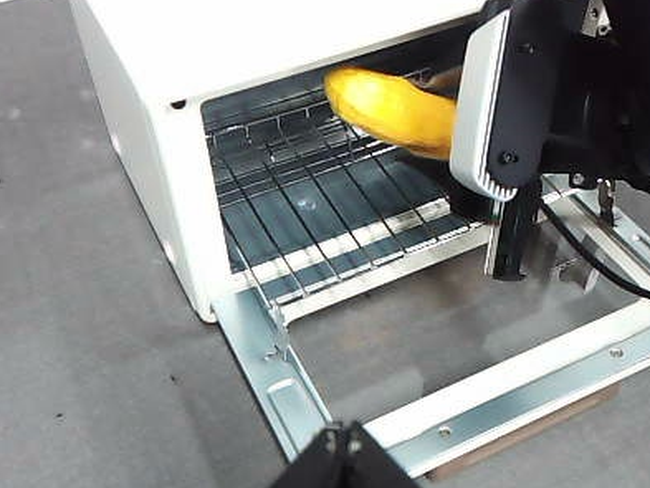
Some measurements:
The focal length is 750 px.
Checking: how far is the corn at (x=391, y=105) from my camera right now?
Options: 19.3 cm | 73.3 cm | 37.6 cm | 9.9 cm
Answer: 37.6 cm
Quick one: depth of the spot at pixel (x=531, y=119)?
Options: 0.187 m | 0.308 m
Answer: 0.308 m
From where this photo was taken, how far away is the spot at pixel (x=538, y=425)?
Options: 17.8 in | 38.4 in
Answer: 17.8 in
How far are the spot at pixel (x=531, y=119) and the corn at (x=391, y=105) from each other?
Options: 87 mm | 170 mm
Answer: 87 mm
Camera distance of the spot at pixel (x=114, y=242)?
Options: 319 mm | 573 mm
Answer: 573 mm
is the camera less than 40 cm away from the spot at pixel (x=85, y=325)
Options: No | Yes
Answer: No
